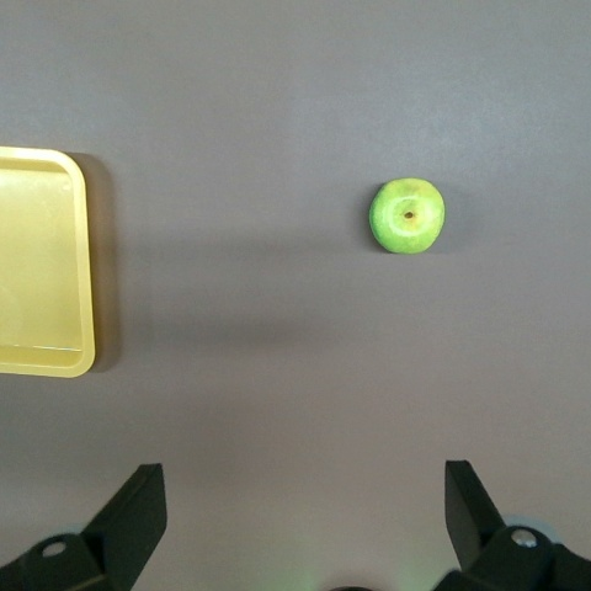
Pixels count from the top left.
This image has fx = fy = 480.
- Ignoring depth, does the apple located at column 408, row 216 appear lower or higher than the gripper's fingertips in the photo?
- In the photo, the apple located at column 408, row 216 appears higher than the gripper's fingertips.
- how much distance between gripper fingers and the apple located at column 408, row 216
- The separation between the fingertips and the apple located at column 408, row 216 measures 34.7 cm.
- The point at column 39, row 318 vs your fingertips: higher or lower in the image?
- The point at column 39, row 318 is higher in the image.
